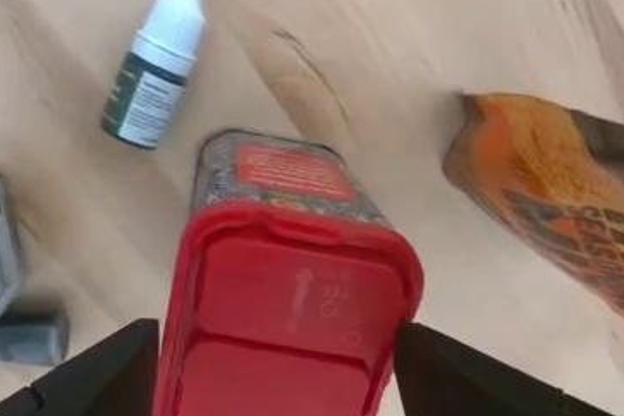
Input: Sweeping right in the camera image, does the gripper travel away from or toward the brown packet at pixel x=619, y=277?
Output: Toward
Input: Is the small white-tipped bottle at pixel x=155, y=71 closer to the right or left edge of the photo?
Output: Left
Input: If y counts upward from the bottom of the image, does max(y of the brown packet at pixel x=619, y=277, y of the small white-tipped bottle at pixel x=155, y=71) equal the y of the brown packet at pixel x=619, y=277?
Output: No
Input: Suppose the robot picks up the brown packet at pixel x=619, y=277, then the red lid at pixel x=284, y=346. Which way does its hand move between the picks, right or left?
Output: Left
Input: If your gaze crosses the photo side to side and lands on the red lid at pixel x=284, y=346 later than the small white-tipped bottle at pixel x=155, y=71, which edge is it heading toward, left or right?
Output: Right
